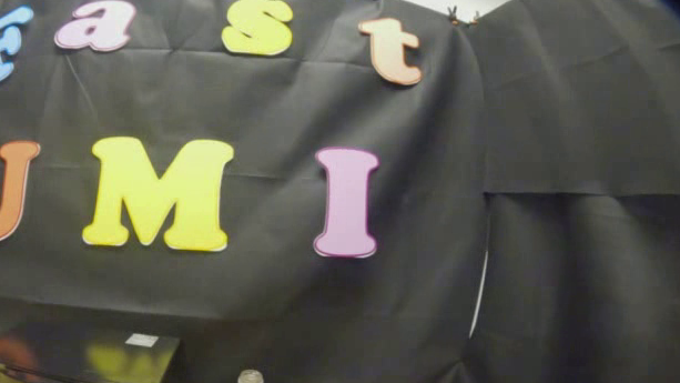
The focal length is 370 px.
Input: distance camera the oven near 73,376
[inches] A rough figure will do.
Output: ~12 inches
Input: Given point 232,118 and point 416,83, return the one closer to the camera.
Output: Point 232,118
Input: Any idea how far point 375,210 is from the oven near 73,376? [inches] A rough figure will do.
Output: ~30 inches
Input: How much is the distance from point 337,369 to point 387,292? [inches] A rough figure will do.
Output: ~10 inches
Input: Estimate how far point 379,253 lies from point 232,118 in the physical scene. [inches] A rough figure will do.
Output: ~21 inches
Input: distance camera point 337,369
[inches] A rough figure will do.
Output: ~31 inches
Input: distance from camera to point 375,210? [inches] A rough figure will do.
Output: ~35 inches
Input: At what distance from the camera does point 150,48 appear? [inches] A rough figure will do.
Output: ~32 inches
